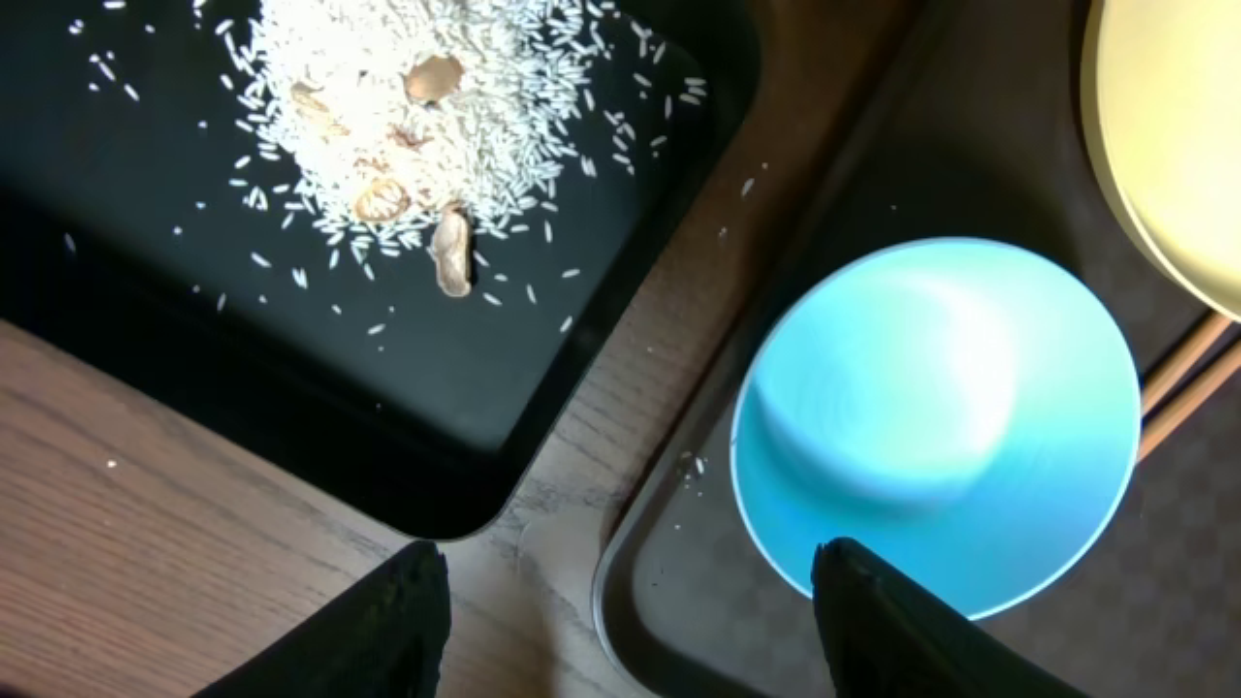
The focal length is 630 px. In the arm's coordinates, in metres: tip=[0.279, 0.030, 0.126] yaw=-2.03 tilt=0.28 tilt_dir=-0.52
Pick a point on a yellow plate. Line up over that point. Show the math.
Yellow plate: pixel (1160, 66)
Spot straight below the gripper: (616, 376)
Gap right in the picture ≈ 0.174 m
Gap up in the picture ≈ 0.106 m
Picture right, in the arm's axes = (cos(yaw), sin(yaw)) = (cos(-2.03), sin(-2.03)) = (-0.443, -0.896)
Picture up, in the arm's axes = (-sin(yaw), cos(yaw)) = (0.896, -0.443)
Move = gap right × picture right + gap up × picture up = 0.174 × (-0.443, -0.896) + 0.106 × (0.896, -0.443) = (0.018, -0.203) m
Target = tip + move = (0.279, 0.030) + (0.018, -0.203) = (0.297, -0.173) m
Length of the move = √(0.018² + (-0.203)²) = 0.204 m
Lined up to begin with (within 0.02 m)? 0.204 ≥ 0.02, so no
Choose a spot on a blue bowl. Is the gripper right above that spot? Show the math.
Blue bowl: pixel (937, 419)
Spot straight below the gripper: (616, 376)
Gap right in the picture ≈ 0.116 m
Gap up in the picture ≈ -0.014 m
Picture right, in the arm's axes = (cos(yaw), sin(yaw)) = (cos(-2.03), sin(-2.03)) = (-0.443, -0.896)
Picture up, in the arm's axes = (-sin(yaw), cos(yaw)) = (0.896, -0.443)
Move = gap right × picture right + gap up × picture up = 0.116 × (-0.443, -0.896) + (-0.014) × (0.896, -0.443) = (-0.064, -0.098) m
Target = tip + move = (0.279, 0.030) + (-0.064, -0.098) = (0.215, -0.068) m
Length of the move = √((-0.064)² + (-0.098)²) = 0.117 m
Lined up (within 0.02 m)? 0.117 ≥ 0.02, so no
